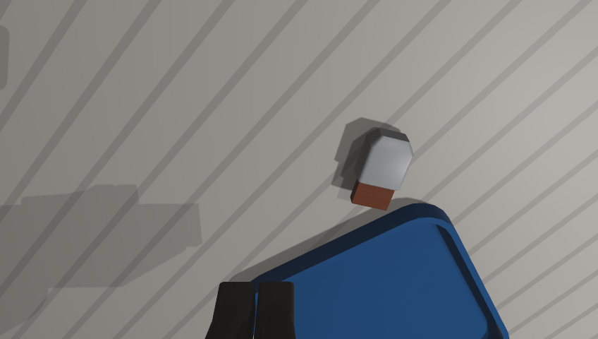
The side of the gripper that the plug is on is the right.
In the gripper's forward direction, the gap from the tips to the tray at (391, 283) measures 6 inches.
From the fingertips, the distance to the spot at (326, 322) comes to 8 inches.
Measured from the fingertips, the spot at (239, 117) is 5 inches away.
